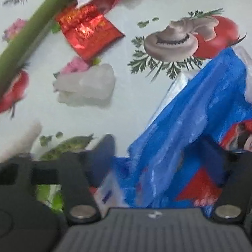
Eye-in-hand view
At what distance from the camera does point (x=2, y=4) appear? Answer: about 16.4 inches
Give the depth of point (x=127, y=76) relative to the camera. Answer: about 9.6 inches
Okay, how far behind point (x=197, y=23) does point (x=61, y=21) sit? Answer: about 1.9 inches
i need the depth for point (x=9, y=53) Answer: about 11.4 inches
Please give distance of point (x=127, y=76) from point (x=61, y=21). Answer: about 5.3 inches
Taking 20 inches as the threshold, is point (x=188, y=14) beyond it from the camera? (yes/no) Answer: no
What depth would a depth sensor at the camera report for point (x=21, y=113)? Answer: about 10.4 inches
